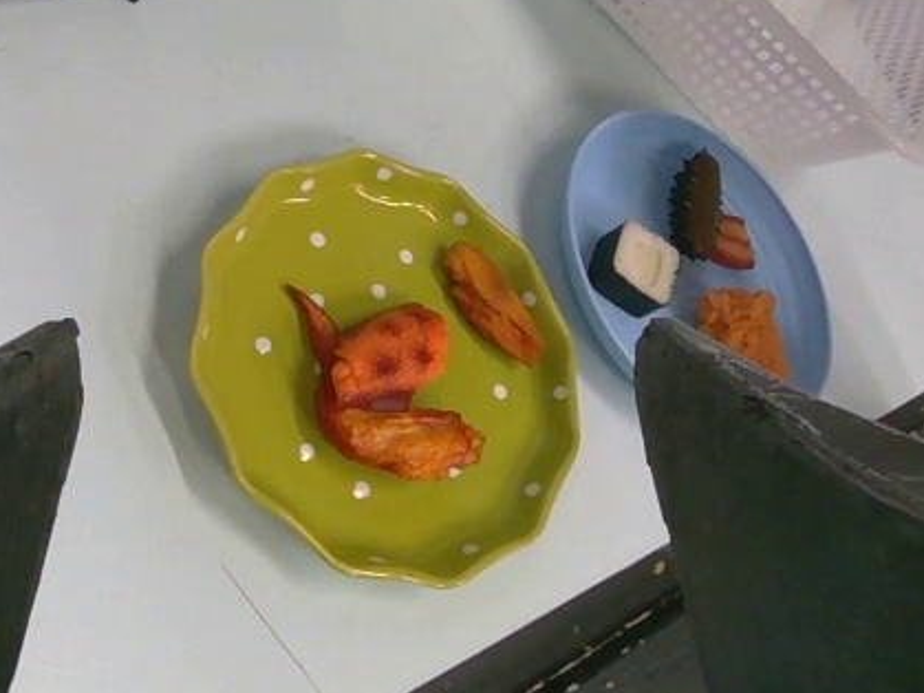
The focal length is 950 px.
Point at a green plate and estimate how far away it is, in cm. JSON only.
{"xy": [342, 228], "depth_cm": 45.0}
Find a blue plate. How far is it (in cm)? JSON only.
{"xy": [636, 151], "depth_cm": 57.2}
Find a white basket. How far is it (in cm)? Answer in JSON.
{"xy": [817, 56], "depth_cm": 54.7}
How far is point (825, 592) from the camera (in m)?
0.09
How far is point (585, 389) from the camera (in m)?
0.49
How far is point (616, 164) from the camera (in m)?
0.56
